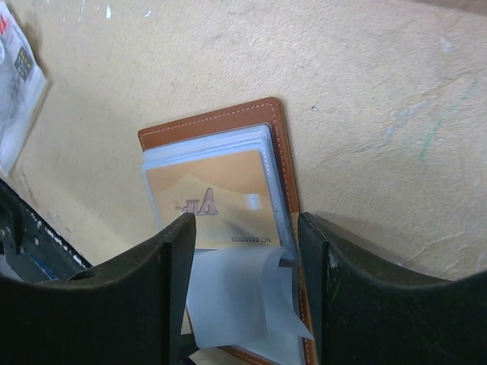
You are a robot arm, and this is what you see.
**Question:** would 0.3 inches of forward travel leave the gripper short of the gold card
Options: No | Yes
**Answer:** Yes

